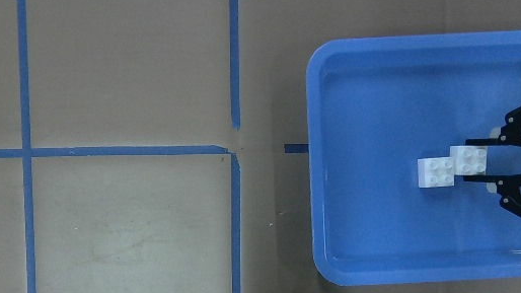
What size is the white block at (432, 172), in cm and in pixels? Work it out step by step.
Physical size ≈ 3.7 cm
Edges: (418, 172), (453, 172)
Apparent size = 453 − 418 = 35 px
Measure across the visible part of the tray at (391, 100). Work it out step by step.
Physical size ≈ 26.3 cm
Edges: (422, 36), (432, 280)
Apparent size = √((432 − 422)² + (280 − 36)²) = 244 px
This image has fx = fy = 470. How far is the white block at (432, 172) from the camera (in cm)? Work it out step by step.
Depth = focal length × physical size ÷ apparent size = 470 × 3.7 ÷ 35 = 49.7 cm
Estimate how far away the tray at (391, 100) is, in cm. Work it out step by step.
Depth = focal length × physical size ÷ apparent size = 470 × 26.3 ÷ 244 = 50.7 cm
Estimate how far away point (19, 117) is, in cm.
53.9
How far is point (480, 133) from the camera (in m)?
0.534
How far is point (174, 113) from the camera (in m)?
0.537
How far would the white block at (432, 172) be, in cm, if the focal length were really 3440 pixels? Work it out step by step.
Depth = focal length × physical size ÷ apparent size = 3440 × 3.7 ÷ 35 = 363.7 cm
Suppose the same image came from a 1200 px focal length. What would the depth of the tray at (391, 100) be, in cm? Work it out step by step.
Depth = focal length × physical size ÷ apparent size = 1200 × 26.3 ÷ 244 = 129.3 cm
